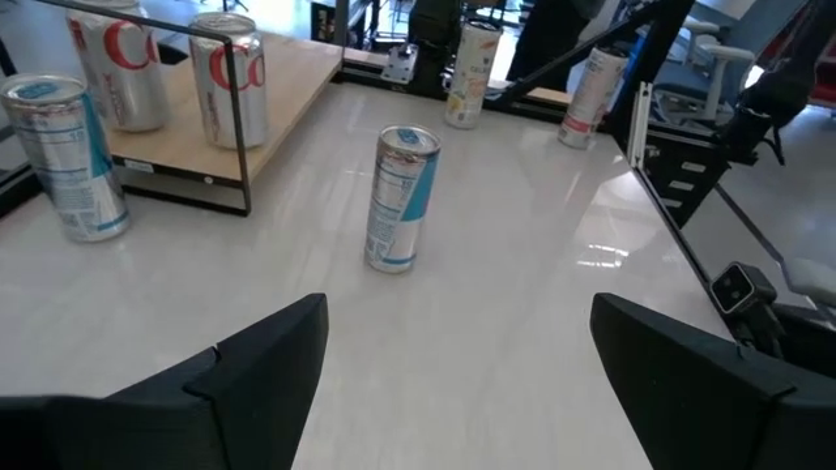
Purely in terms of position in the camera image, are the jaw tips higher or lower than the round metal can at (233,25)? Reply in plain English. The jaw tips are lower in the camera image.
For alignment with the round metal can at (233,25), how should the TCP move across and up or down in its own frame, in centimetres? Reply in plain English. To line the gripper up with the round metal can at (233,25) in its own frame, it should move 18.9 cm to the left and 11.0 cm up.
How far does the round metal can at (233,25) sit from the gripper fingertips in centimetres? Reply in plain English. The Euclidean distance from the gripper fingertips to the round metal can at (233,25) is 40.6 cm.
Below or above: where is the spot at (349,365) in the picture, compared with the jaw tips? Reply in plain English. The spot at (349,365) appears below the jaw tips in the picture.
